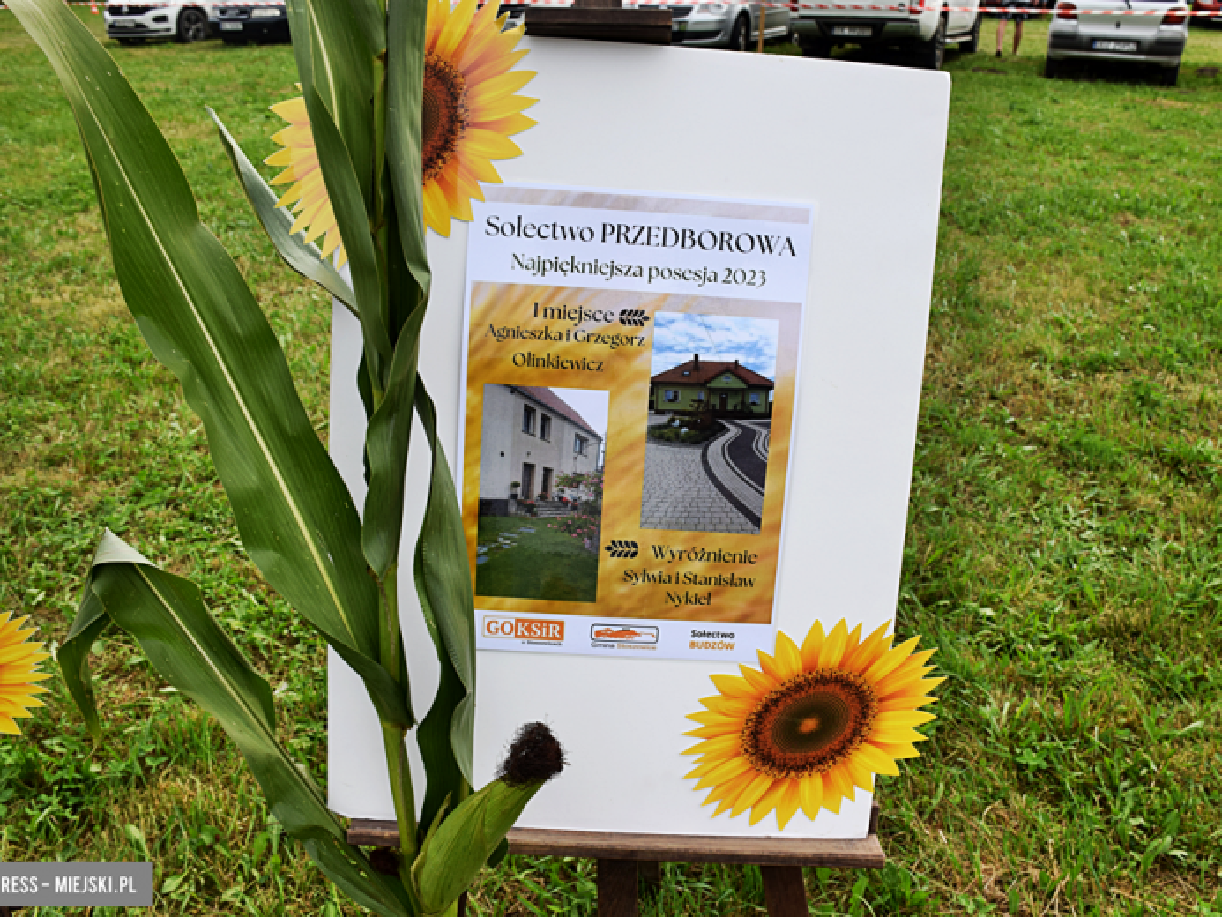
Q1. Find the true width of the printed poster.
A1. approx. 0.293 m

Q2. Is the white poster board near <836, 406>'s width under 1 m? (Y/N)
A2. Y

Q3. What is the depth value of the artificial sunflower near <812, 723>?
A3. approx. 1.162 m

